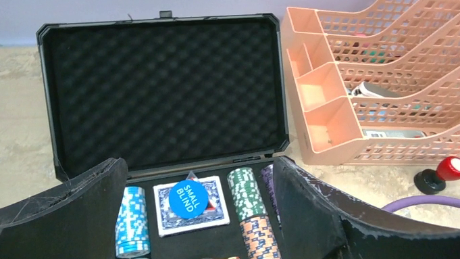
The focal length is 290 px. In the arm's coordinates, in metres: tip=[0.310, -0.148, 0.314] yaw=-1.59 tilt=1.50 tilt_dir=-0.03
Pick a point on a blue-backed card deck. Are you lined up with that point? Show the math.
Blue-backed card deck: pixel (174, 225)
Spot straight below the gripper: below the picture
Error right in the picture: about -0.014 m
Error up in the picture: about 0.044 m
Picture right, in the arm's axes = (cos(yaw), sin(yaw)) = (cos(-1.59), sin(-1.59)) = (-0.019, -1.000)
Picture up, in the arm's axes = (-sin(yaw), cos(yaw)) = (1.000, -0.019)
Move = error right * picture right + error up * picture up = -0.014 * (-0.019, -1.000) + 0.044 * (1.000, -0.019) = (0.044, 0.013) m
Target = tip + move = (0.310, -0.148) + (0.044, 0.013) = (0.354, -0.135) m
Distance to move = sqrt(0.044^2 + 0.013^2) = 0.046 m
Lined up (within 0.02 m)? 0.046 >= 0.02, so no
